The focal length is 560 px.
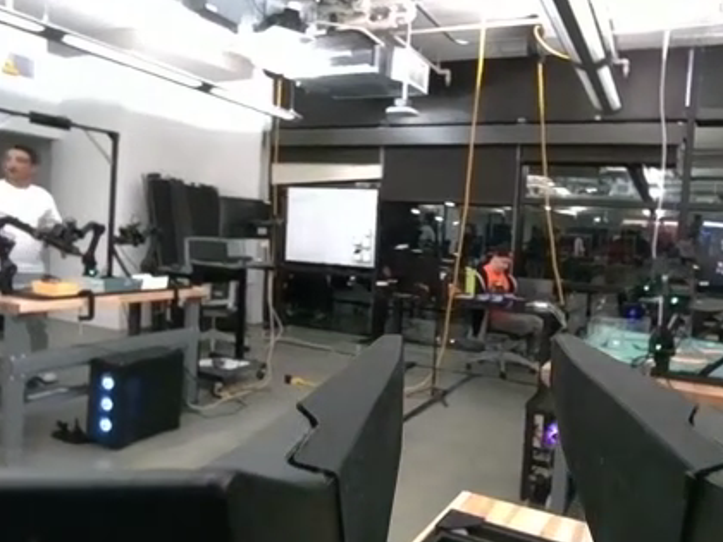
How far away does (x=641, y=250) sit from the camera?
4742 millimetres

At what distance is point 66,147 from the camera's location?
13.932 ft

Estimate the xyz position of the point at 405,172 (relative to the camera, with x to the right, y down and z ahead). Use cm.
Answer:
(45.0, -98.4, 557.7)

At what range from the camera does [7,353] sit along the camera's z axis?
299.0cm

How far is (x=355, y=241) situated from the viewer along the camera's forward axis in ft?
18.70

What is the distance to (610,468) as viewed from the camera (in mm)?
76

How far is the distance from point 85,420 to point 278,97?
3764 mm

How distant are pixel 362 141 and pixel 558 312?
277.6 cm

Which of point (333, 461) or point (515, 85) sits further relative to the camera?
point (515, 85)

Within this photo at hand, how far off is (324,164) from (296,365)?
2.19m

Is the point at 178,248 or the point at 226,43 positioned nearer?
the point at 178,248

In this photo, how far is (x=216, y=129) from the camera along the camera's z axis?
5.53 m

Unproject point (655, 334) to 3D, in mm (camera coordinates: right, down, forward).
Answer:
(1185, 259, 2132)

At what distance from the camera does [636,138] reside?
4735mm

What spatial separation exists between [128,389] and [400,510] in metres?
1.61

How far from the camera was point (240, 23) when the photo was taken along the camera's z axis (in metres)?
4.15

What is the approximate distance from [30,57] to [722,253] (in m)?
5.34

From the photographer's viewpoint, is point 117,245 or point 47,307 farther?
point 117,245

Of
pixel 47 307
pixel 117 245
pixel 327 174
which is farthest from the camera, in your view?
pixel 327 174

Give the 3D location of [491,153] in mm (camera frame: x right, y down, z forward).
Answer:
(1249, -1122, 5230)

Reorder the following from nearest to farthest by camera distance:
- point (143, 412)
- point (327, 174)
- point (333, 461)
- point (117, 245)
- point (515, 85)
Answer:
point (333, 461) < point (143, 412) < point (117, 245) < point (515, 85) < point (327, 174)

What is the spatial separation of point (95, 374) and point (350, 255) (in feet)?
9.68

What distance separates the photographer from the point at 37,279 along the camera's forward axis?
3.22 metres
